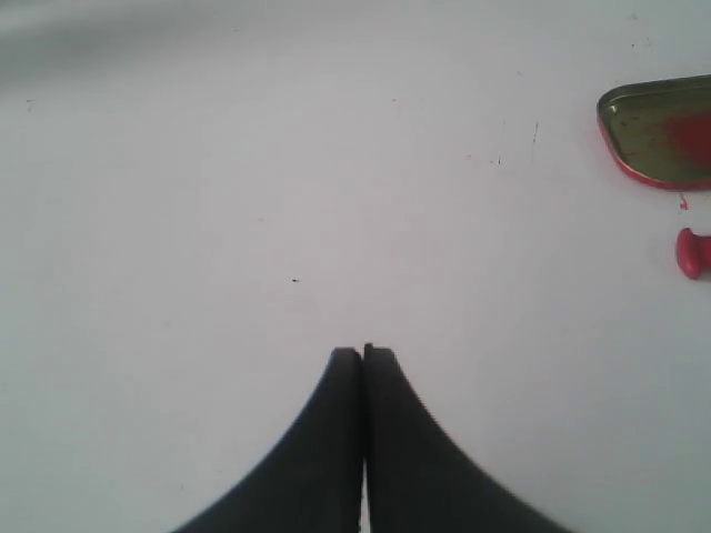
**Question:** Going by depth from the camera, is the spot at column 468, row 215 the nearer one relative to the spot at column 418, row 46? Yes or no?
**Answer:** yes

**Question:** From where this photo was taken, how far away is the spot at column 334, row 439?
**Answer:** 80 mm

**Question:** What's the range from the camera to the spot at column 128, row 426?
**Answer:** 249 mm

